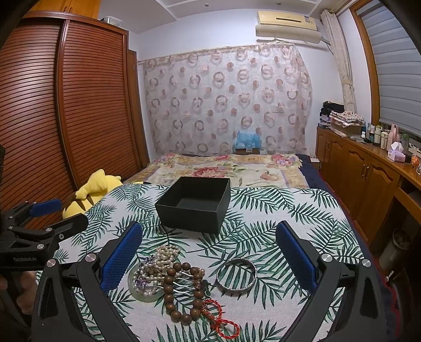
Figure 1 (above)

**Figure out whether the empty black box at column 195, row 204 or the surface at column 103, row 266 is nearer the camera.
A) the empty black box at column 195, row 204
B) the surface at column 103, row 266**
B) the surface at column 103, row 266

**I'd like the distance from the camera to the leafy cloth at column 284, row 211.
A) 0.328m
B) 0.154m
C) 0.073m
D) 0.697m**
A) 0.328m

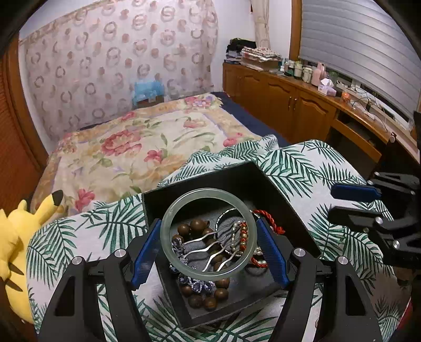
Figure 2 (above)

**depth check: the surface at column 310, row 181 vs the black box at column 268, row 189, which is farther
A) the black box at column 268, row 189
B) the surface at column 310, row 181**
B) the surface at column 310, row 181

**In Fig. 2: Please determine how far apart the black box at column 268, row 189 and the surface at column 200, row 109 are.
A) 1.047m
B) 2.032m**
A) 1.047m

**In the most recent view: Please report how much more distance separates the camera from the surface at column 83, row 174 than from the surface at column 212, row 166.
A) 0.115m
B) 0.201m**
A) 0.115m

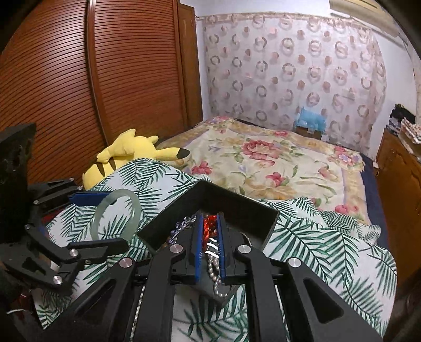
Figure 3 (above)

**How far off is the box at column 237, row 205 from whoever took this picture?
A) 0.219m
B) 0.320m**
A) 0.219m

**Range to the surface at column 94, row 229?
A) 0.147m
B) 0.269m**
A) 0.147m

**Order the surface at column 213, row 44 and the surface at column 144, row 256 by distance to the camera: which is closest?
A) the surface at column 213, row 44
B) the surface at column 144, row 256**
B) the surface at column 144, row 256

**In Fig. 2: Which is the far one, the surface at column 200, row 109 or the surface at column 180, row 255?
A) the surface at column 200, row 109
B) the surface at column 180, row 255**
A) the surface at column 200, row 109

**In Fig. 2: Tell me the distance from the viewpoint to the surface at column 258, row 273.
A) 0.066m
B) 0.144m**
B) 0.144m

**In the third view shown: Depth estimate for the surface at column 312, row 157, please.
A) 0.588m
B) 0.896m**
B) 0.896m

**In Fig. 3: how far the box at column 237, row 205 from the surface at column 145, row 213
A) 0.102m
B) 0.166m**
B) 0.166m

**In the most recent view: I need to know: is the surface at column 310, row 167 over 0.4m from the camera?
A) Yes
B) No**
A) Yes

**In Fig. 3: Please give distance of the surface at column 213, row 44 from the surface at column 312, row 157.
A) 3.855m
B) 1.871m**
B) 1.871m

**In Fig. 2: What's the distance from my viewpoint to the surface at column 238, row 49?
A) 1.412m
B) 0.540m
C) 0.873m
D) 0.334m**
A) 1.412m

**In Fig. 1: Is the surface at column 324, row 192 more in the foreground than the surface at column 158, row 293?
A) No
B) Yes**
A) No

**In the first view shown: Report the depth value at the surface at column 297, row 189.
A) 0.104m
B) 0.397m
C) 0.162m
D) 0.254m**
B) 0.397m

